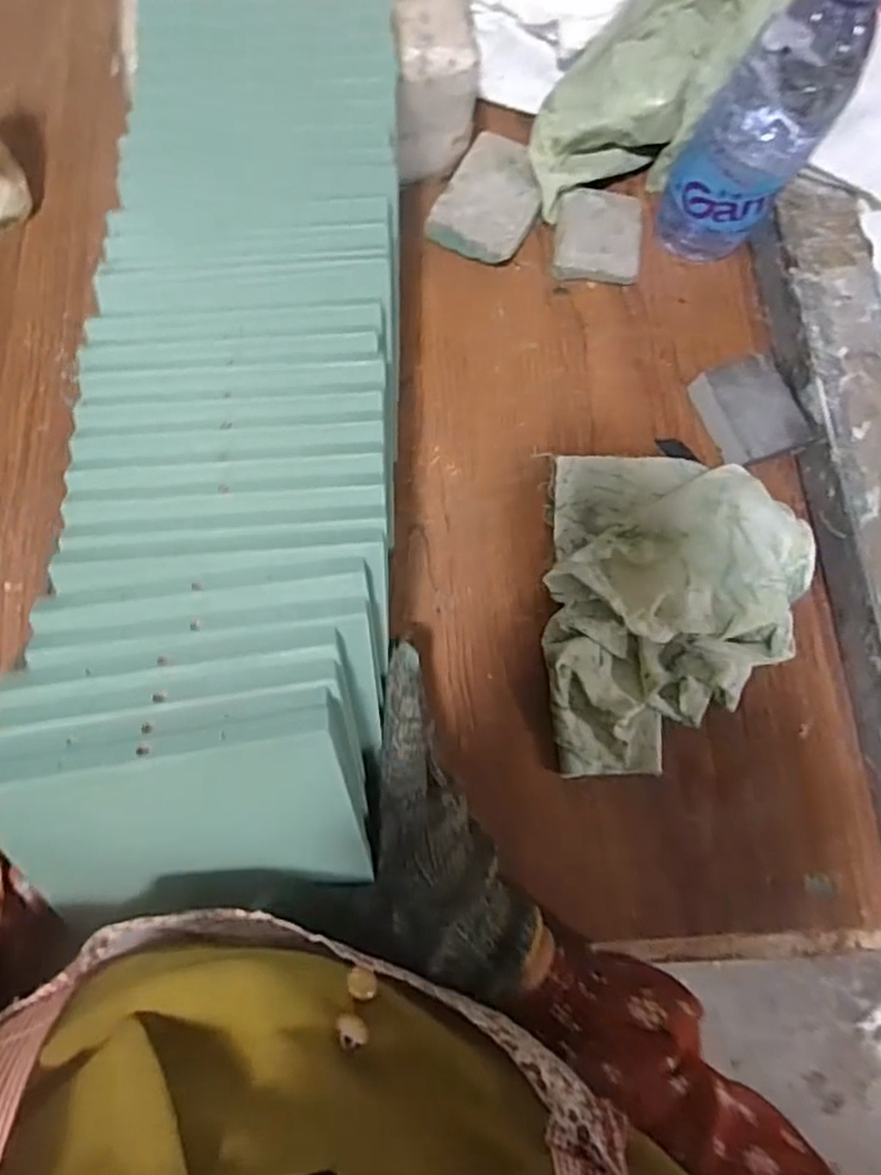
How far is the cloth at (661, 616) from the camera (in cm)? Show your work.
Endpoints: (655, 455), (653, 776)
Physical span ≈ 19.4 cm
Span in the image = √((655 − 653)² + (776 − 455)²) = 321 px
Focal length ≈ 670 px
Depth = focal length × physical span / span in the image = 670 × 19.4 / 321 = 40.5 cm
